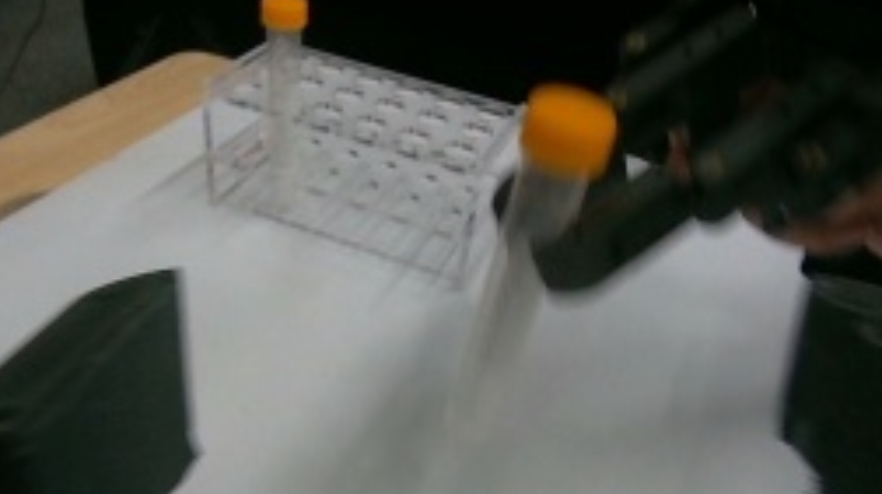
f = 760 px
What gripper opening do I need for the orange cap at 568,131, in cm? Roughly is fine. 2 centimeters
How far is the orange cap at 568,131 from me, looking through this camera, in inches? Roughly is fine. 7 inches
